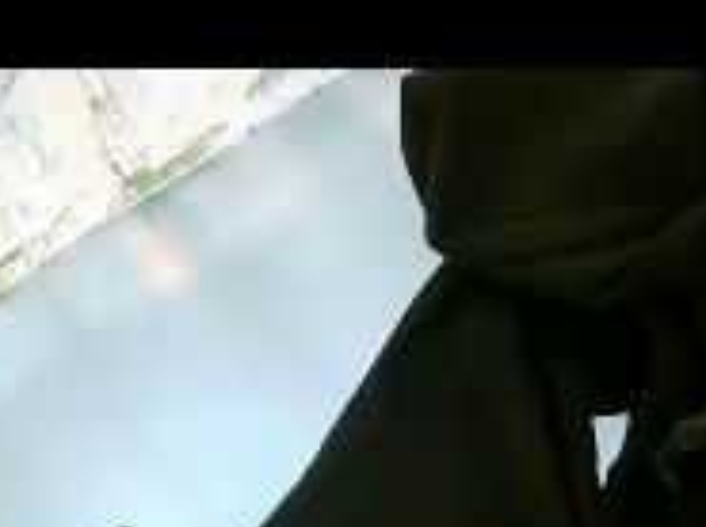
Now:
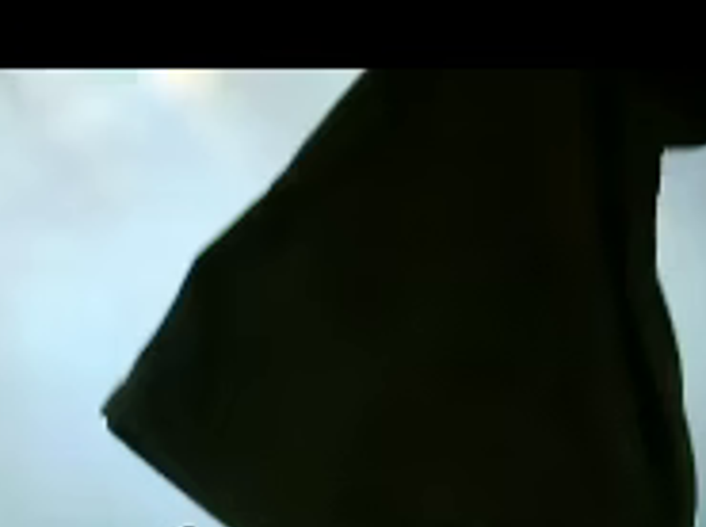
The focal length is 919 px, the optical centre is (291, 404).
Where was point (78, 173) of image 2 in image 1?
[138, 440]
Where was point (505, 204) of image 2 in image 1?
[471, 454]
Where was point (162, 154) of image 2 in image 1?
[203, 424]
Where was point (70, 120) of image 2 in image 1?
[133, 400]
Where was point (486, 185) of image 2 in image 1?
[455, 439]
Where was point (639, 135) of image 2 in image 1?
[572, 398]
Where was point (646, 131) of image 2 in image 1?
[578, 395]
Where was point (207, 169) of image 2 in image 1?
[239, 434]
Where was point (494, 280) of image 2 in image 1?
[467, 514]
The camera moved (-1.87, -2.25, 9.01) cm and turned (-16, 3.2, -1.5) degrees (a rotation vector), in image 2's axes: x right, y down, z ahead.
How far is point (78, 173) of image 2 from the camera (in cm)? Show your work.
In image 1: (138, 440)
Lens distortion: small
Corrected for the turn = (138, 440) rotated by (16, -3.2, 1.5) degrees = (82, 173)
Shift in x = 82 - 78 = 4 px, too small to triangulate
Estimated depth ≈ 39.8 cm
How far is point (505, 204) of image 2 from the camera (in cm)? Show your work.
In image 1: (471, 454)
Lens distortion: small
Corrected for the turn = (471, 454) rotated by (16, -3.2, 1.5) degrees = (424, 199)
Shift in x = 424 - 505 = -81 px
Pixels from centre = 424 - 291 = 133 px
Depth = (focal length * move right - pixels from centre * move ahead) / shift = (919 * (-1.87) - 133 * 9.01) / (-81) = (-1718.53 - 1198.33) / (-81) = -2916.86 / (-81) = 36.0 cm
